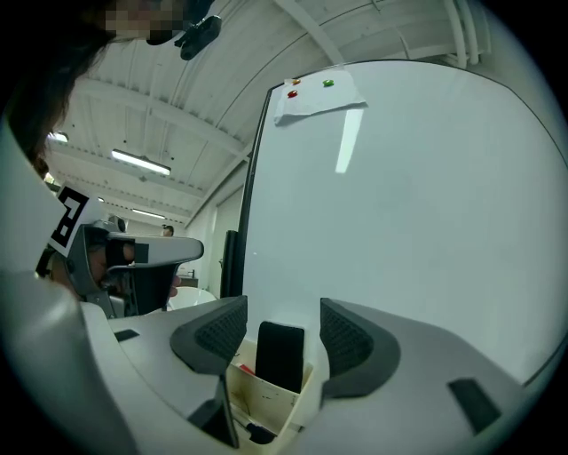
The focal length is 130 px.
Judging from the image, how far is the surface at (303,280) from the whiteboard at (400,195)?
A) 15.3 cm
B) 7.0 cm
A
the depth at the surface at (380,147)?
A) 1.6 cm
B) 3.3 cm
C) 7.0 cm
D) 14.7 cm
D
Does the whiteboard at (400,195) fall at a range of less than 20 cm from the camera?
A) No
B) Yes
B
